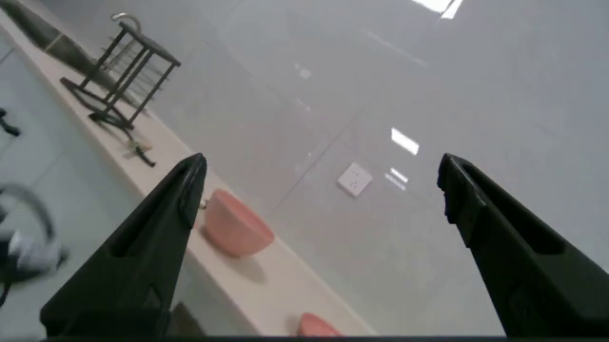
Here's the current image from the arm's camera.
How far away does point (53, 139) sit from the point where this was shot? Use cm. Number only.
66.3

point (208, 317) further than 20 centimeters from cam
Yes.

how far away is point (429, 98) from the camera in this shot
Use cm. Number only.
100.9

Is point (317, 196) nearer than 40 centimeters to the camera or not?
No.

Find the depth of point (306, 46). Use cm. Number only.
120.4

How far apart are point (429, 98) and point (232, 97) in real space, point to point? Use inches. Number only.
29.2

